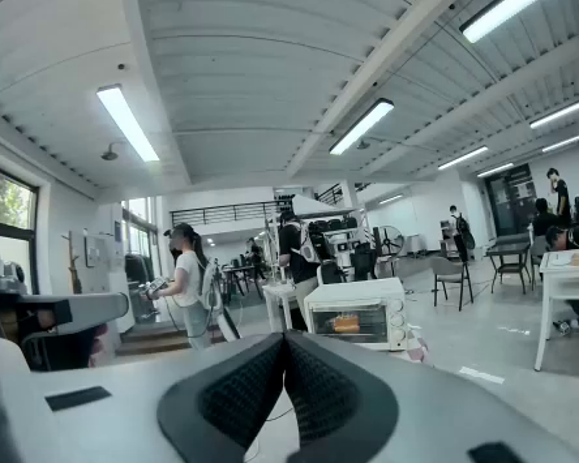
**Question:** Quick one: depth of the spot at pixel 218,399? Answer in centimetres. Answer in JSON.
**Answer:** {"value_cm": 5.5}

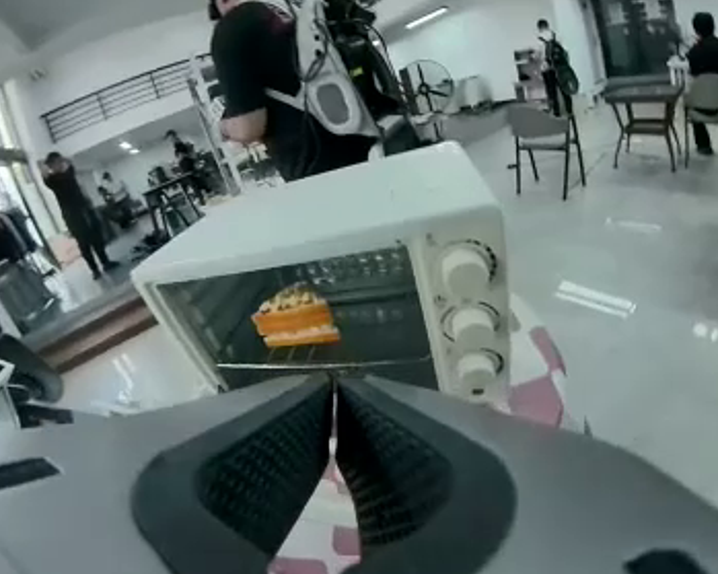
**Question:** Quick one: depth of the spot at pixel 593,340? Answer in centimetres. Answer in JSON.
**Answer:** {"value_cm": 121.5}

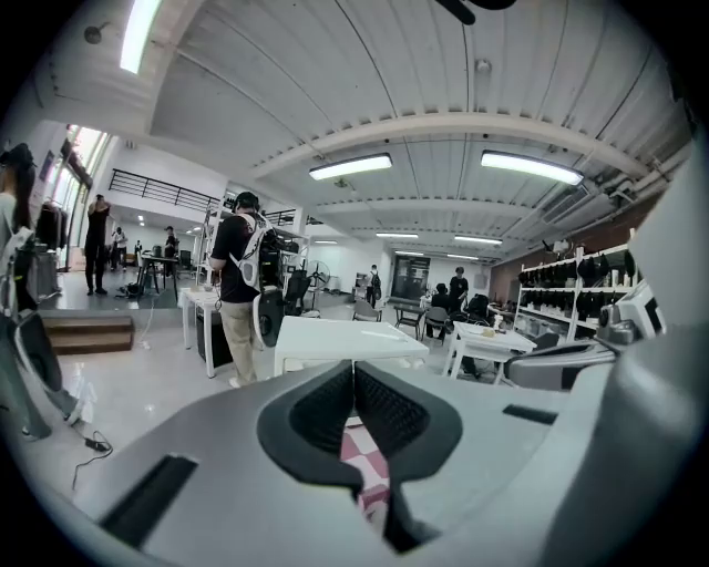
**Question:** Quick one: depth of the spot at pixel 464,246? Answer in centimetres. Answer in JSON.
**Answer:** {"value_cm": 441.0}

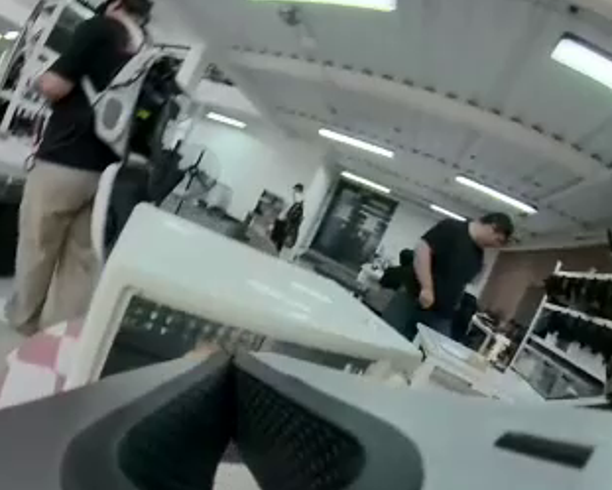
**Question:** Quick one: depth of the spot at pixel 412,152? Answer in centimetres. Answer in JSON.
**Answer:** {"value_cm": 470.5}

